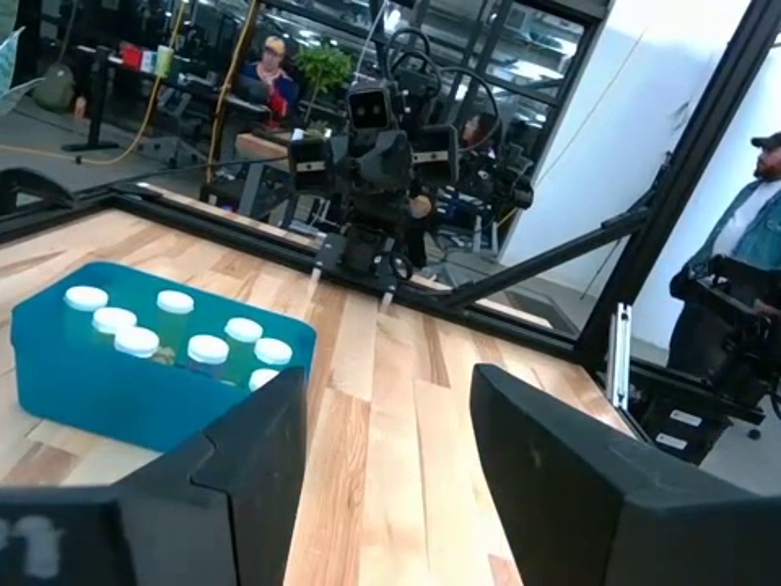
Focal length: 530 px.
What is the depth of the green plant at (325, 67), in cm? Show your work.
Physical size ≈ 21.5 cm
Endpoints: (319, 47), (332, 89)
Size in pixels = √((332 − 319)² + (89 − 47)²) = 44 px
Depth = focal length × physical size ÷ size in pixels = 530 × 21.5 ÷ 44 = 259.0 cm
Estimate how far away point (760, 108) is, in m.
3.64
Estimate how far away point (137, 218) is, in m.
0.75
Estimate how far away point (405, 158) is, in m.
0.56
